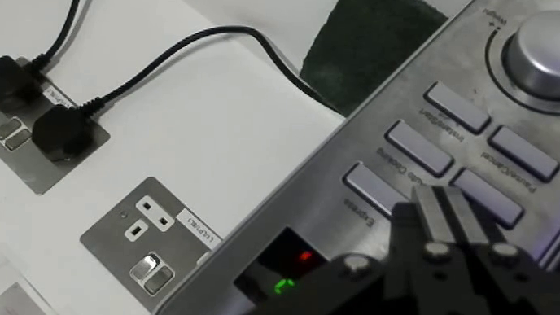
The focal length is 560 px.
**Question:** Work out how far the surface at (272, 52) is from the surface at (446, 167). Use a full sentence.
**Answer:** The distance from the surface at (272, 52) to the surface at (446, 167) is 0.366 metres.

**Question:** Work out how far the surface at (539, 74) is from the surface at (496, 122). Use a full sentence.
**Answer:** The distance from the surface at (539, 74) to the surface at (496, 122) is 0.022 metres.

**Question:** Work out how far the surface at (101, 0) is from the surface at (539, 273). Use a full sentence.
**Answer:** The distance from the surface at (101, 0) to the surface at (539, 273) is 0.608 metres.

